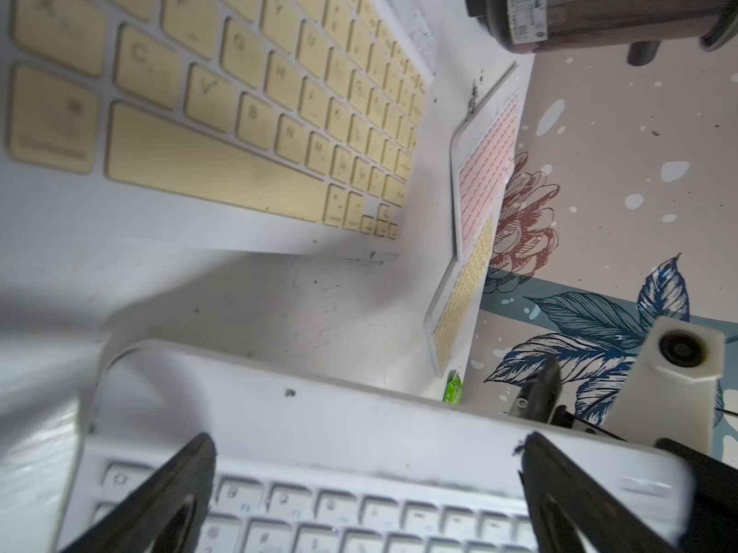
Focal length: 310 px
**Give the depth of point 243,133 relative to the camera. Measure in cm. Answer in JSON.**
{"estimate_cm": 10.3}

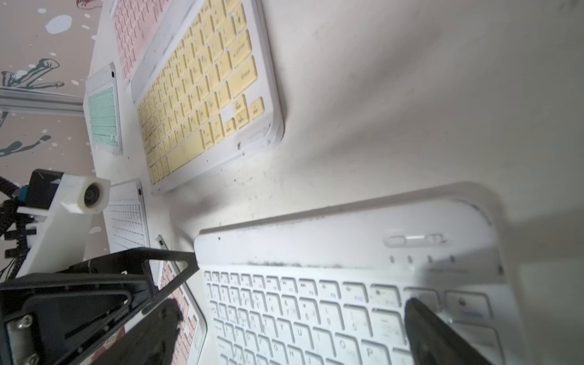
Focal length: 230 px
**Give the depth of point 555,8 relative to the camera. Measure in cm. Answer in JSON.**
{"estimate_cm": 7.3}

